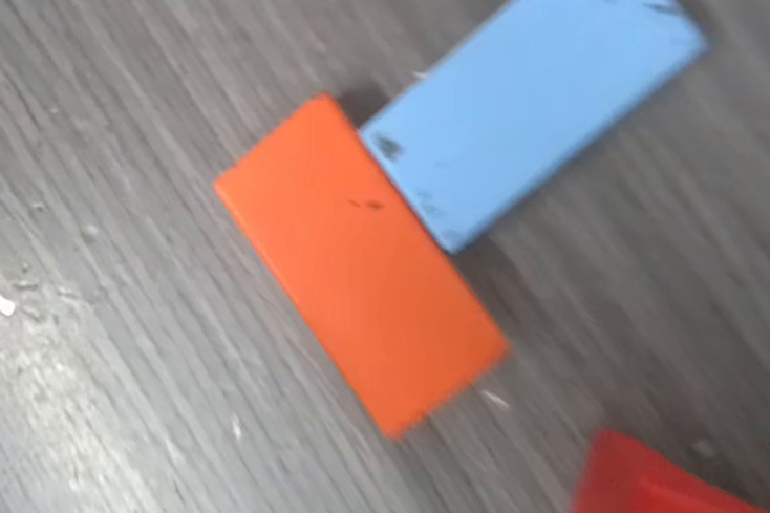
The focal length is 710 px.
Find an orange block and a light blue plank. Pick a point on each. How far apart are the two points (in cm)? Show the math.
Orange block: pixel (399, 320), depth ≈ 13.6 cm
Light blue plank: pixel (594, 36), depth ≈ 13.2 cm
Offset in the image plane ≈ 6.2 cm
Depth offset = 13.6 − 13.2 = 0.4 cm
Total distance = √(offset in the image plane² + depth offset²) = √(6.2² + 0.4²) = 6.2 cm
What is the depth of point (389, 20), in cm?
15.1
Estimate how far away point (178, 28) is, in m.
0.158
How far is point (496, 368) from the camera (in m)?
0.147
